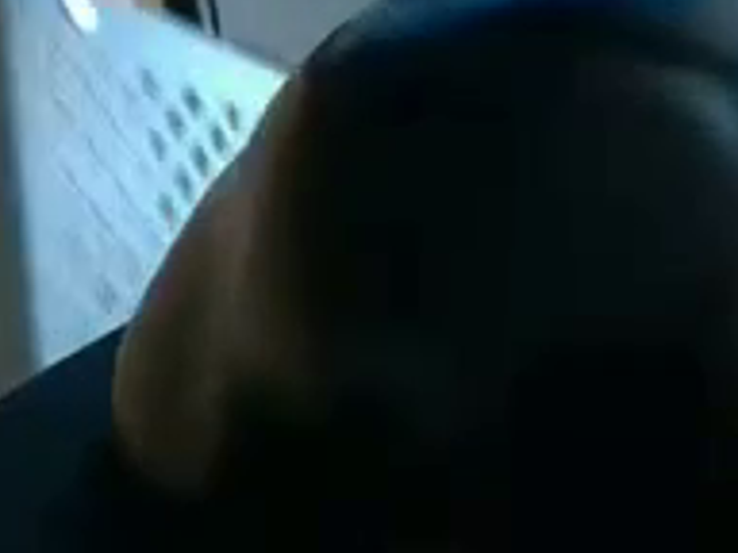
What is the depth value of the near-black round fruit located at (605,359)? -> I'd estimate 2.8 inches.
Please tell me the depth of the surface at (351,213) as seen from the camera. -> Estimated at 2.9 inches.
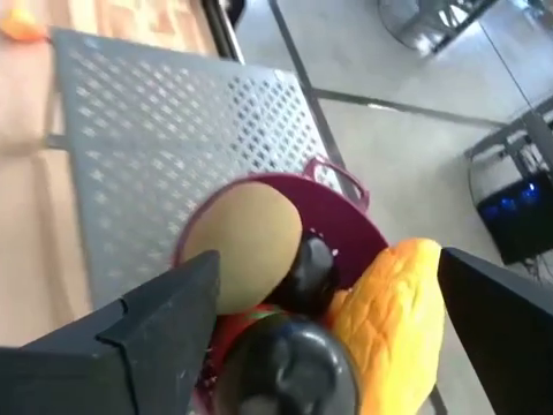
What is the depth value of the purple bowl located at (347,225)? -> I'd estimate 9.6 inches.
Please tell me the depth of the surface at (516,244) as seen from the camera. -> Estimated at 88.1 inches.
